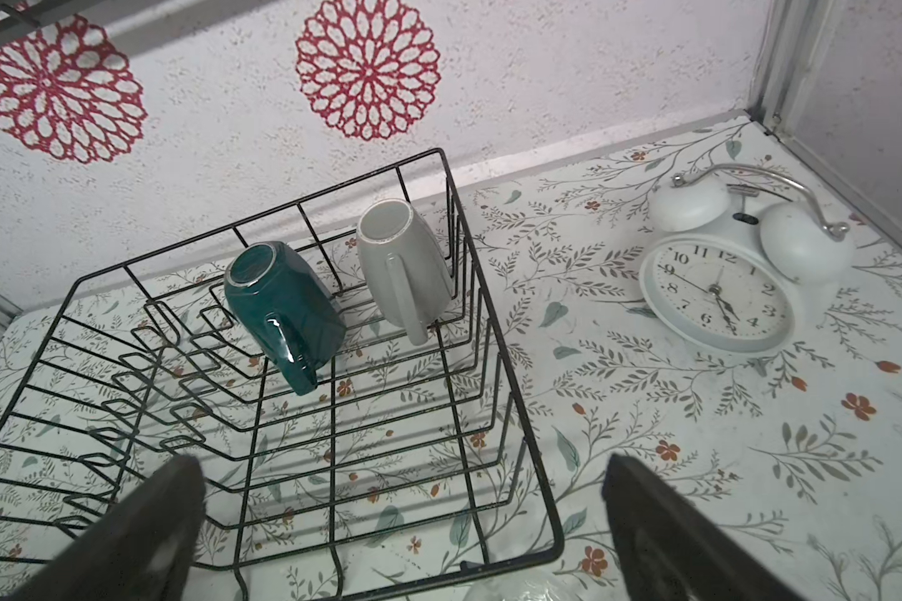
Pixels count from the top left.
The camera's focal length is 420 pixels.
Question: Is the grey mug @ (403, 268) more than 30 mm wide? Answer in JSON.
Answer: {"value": true}

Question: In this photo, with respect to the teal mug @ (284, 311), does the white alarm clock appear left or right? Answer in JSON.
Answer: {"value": "right"}

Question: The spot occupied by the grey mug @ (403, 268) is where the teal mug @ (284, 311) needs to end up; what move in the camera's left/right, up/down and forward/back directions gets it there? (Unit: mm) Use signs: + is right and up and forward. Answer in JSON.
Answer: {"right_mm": 107, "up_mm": 37, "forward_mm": -17}

